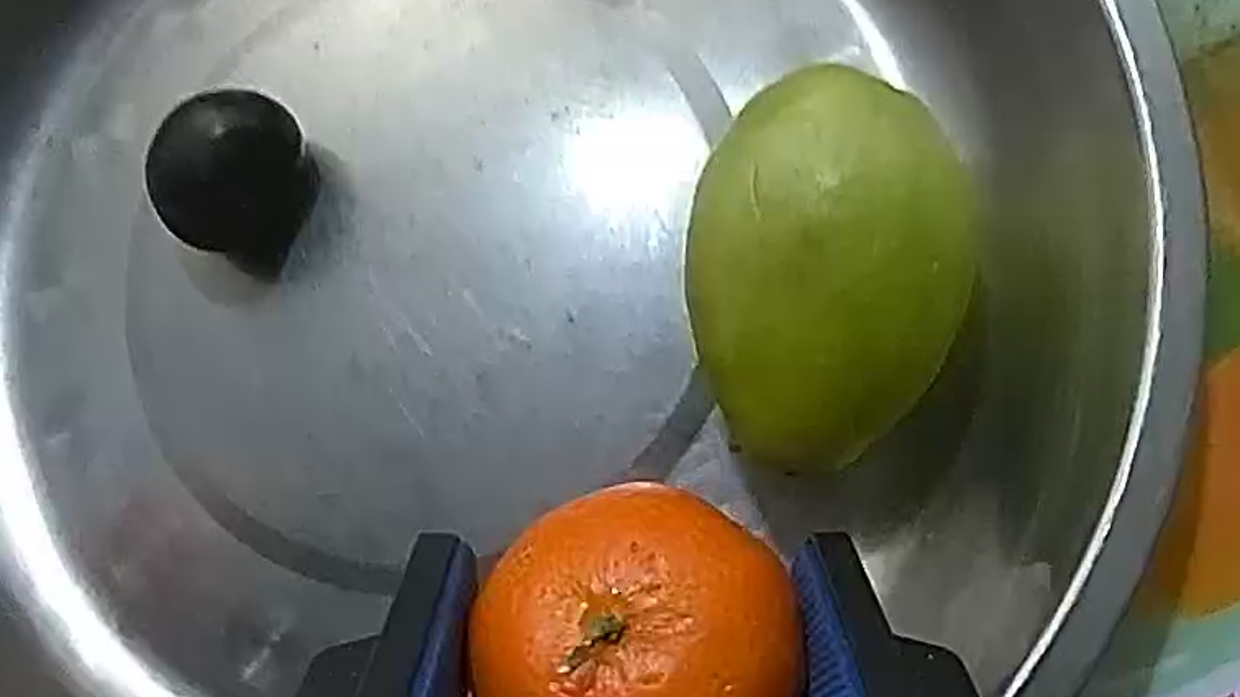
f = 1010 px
If the green fruit at (x=834, y=209) were pushed sideways toward the image's nearest edge, would it go left or right? Right
If this photo were flipped top-to-bottom, on which side of centre would the green fruit at (x=834, y=209) be: left or right? Right
